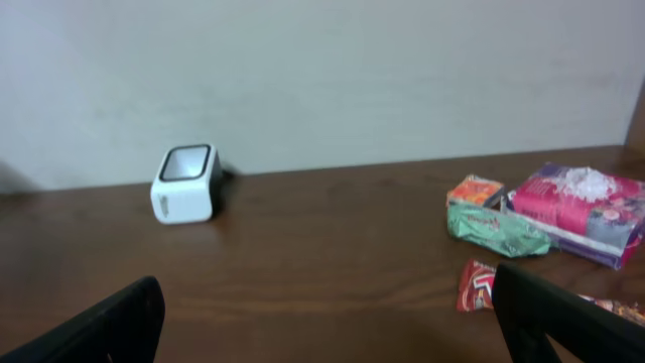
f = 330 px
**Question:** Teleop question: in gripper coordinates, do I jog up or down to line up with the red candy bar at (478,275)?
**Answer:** down

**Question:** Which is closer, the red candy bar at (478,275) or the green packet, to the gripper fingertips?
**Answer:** red candy bar

